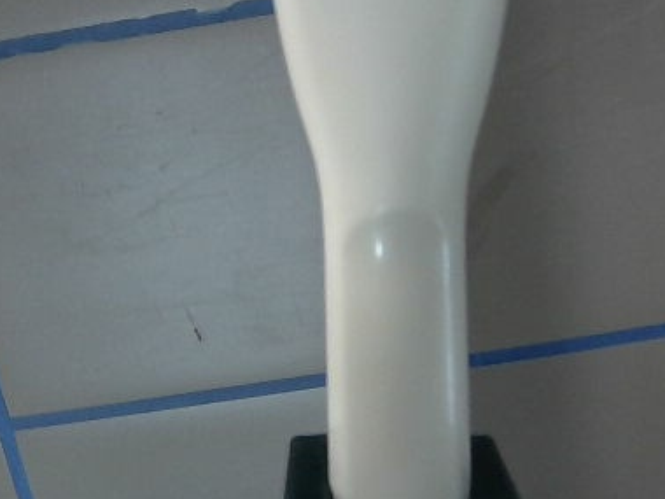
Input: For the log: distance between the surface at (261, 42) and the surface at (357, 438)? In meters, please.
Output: 0.358 meters
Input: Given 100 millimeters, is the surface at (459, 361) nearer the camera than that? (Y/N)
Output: N
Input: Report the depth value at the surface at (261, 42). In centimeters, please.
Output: 45.7 centimeters
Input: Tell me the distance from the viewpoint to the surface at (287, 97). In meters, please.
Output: 0.468 meters
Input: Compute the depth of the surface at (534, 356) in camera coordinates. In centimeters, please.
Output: 52.3 centimeters
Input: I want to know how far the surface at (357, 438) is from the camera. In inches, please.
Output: 5.3 inches
